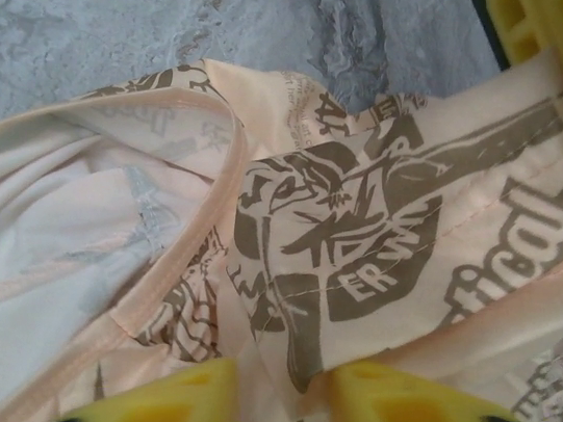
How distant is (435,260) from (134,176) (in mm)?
138

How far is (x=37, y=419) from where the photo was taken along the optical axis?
0.14 metres

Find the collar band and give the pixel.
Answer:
(216,195)

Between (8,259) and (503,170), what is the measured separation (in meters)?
0.17

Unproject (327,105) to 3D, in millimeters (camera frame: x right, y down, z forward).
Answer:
(28, -65, 254)

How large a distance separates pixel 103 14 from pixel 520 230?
0.744ft

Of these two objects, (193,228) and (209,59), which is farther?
(209,59)

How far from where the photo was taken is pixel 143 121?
0.626 ft

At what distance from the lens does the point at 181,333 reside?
164 mm

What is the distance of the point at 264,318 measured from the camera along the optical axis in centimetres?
9.7

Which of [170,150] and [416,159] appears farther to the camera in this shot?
[170,150]

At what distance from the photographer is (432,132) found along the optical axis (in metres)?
0.09

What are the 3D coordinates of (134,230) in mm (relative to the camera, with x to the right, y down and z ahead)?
(-63, 8, 173)

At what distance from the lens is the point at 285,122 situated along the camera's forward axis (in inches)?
8.81

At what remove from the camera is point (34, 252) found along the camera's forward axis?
165 mm

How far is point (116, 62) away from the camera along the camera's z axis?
0.694 feet

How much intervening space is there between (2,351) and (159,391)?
113mm

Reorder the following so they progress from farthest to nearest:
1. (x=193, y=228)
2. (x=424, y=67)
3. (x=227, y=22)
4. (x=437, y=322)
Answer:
(x=424, y=67) > (x=227, y=22) > (x=193, y=228) > (x=437, y=322)
